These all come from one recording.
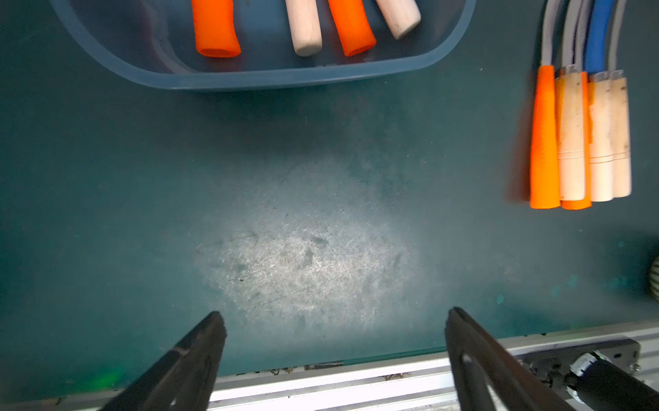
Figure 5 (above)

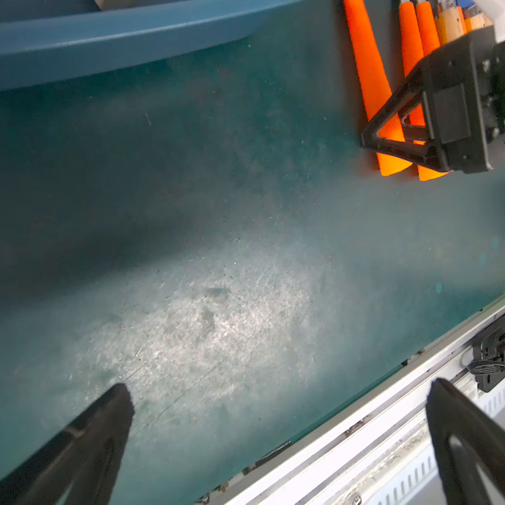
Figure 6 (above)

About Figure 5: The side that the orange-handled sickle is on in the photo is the left.
